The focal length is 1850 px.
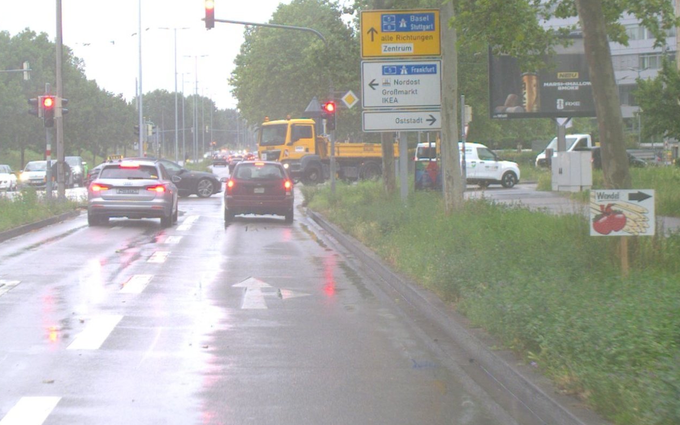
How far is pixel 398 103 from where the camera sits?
147 ft

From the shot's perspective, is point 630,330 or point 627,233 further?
point 627,233

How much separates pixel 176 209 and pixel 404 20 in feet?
27.1

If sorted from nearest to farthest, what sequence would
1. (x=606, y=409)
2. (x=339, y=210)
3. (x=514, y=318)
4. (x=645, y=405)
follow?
(x=645, y=405)
(x=606, y=409)
(x=514, y=318)
(x=339, y=210)

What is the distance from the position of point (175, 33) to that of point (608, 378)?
35.1 m

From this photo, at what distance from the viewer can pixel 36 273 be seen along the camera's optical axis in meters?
23.9

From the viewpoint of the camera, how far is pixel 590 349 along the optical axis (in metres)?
10.5

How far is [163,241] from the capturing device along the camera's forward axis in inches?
1573

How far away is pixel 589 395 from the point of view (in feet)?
35.4

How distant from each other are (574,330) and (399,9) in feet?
112

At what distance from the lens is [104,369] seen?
13.1 meters

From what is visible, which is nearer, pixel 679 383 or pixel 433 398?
pixel 679 383

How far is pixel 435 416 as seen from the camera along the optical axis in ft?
147

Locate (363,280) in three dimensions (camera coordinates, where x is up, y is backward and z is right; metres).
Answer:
(-1.63, -44.59, 0.56)

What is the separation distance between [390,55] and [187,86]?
494 centimetres

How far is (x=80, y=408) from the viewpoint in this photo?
440 inches

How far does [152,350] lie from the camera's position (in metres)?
14.9

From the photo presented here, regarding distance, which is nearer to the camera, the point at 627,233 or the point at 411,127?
the point at 627,233

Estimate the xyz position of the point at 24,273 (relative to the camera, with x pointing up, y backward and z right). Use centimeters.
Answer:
(-77, -2360, -405)

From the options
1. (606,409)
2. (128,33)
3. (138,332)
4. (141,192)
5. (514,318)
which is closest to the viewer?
(606,409)

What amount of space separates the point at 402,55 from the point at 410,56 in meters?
0.22

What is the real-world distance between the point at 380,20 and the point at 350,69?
157 inches

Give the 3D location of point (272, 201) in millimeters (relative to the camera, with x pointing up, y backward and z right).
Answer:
(259, -44002, -1604)
